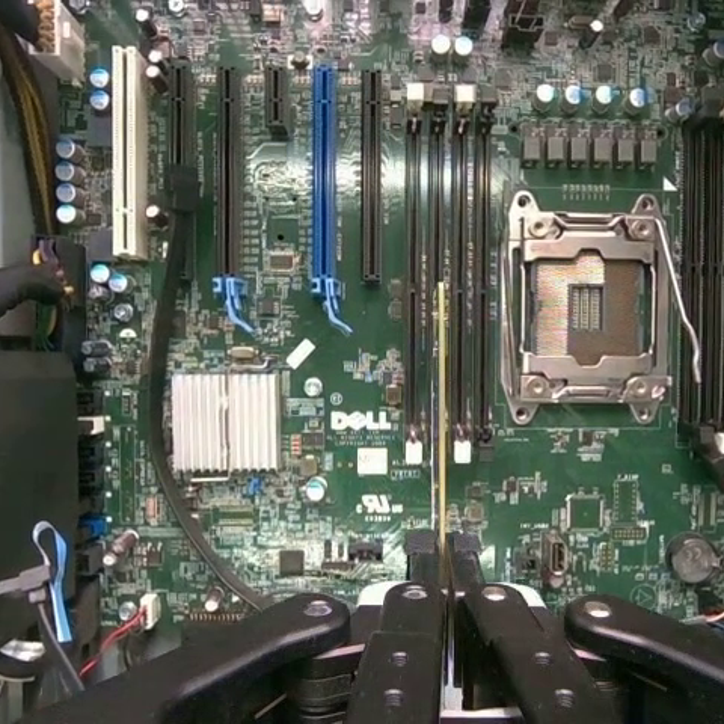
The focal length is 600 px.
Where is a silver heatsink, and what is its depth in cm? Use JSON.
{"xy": [223, 414], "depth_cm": 25.6}
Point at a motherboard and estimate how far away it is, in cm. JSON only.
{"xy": [478, 294], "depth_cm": 26.1}
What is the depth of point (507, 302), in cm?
26.2
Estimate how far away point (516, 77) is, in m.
0.263
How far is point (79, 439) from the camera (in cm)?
25.2
